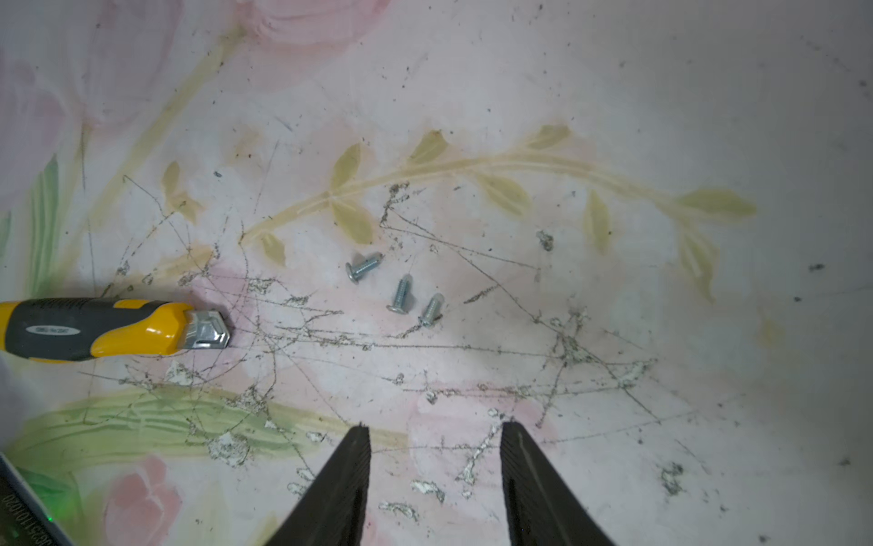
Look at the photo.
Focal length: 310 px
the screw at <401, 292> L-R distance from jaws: left by 1.6 cm
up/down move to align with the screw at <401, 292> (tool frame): up by 0.8 cm
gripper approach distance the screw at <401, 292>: 7.0 cm
